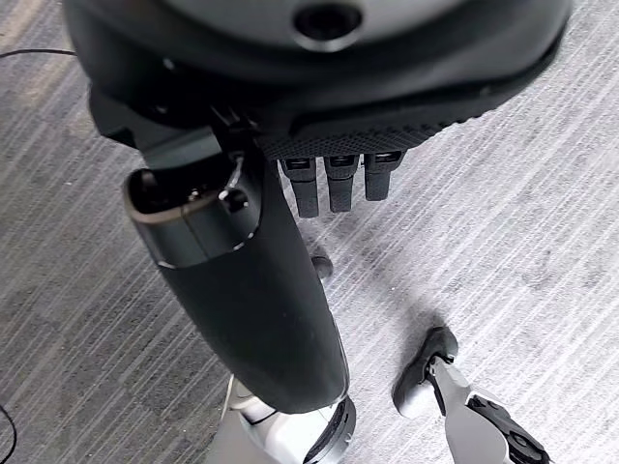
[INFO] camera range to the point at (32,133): 58.0 cm
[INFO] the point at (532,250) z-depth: 58.9 cm
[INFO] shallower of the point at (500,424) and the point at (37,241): the point at (500,424)
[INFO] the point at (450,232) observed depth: 59.1 cm
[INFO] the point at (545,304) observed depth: 59.3 cm
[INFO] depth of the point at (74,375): 60.4 cm
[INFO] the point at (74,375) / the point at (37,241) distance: 28.9 cm
